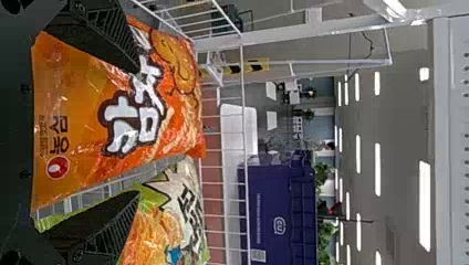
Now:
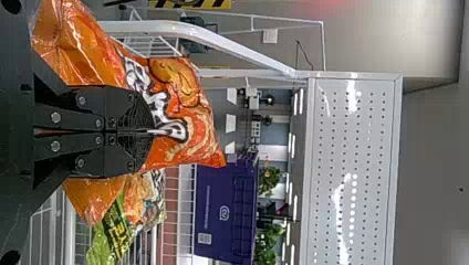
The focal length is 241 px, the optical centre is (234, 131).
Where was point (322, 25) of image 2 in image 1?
out of view
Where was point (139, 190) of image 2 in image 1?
[158, 234]
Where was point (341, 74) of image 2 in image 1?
out of view
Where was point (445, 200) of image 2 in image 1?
out of view
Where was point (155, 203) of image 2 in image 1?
[188, 249]
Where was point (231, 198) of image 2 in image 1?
[287, 207]
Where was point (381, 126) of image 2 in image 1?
out of view
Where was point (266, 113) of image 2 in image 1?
[307, 107]
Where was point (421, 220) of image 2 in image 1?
out of view
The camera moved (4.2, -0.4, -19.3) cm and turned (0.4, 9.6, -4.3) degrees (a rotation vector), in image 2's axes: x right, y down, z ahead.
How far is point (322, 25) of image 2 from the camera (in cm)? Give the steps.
In image 1: out of view, so can't triangulate
Depth by eye ≈ 196.8 cm
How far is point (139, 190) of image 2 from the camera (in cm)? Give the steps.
In image 1: (158, 234)
Lens distortion: small
With the camera's turn undone = (158, 234) rotated by (-0.4, -9.6, 4.3) degrees = (102, 236)
Shift in y = 236 - 190 = 46 px
Pixels from centre = 236 - 131 = 105 px
Depth = (focal length × move down - pixels from centre × move ahead) / shift = (241 × (-0.4) - 105 × (-19.3)) / 46 = (-96.4 - (-2026.5)) / 46 = 1930.1 / 46 = 42.0 cm
